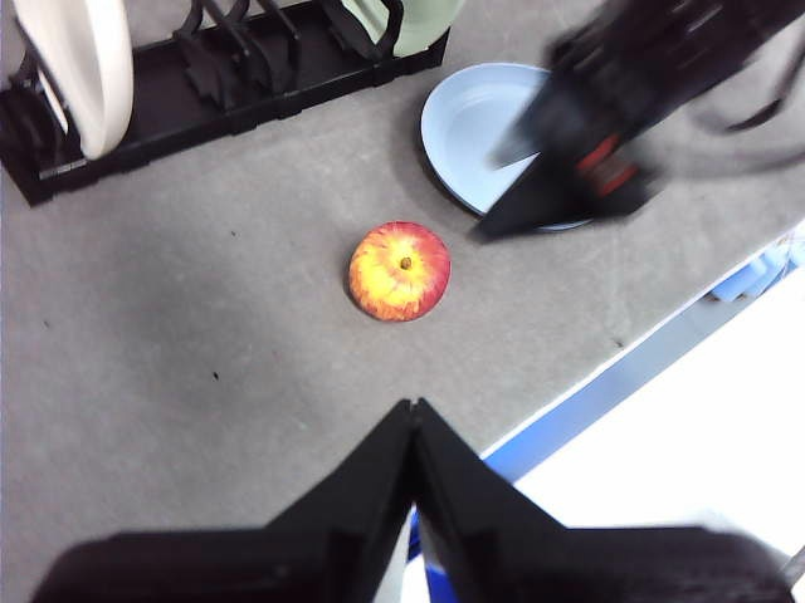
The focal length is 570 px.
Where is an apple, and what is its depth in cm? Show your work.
Position in the image: (399, 269)
Opposite edges: (372, 316), (426, 227)
Span in pixels = √((426 − 372)² + (316 − 227)²) = 104 px
Real span ≈ 8.6 cm
Depth = focal length × real span / span in pixels = 570 × 8.6 / 104 = 47.1 cm
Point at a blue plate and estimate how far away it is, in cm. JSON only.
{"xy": [484, 126], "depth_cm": 55.5}
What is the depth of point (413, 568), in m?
0.349
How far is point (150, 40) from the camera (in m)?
0.539
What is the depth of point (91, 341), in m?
0.406
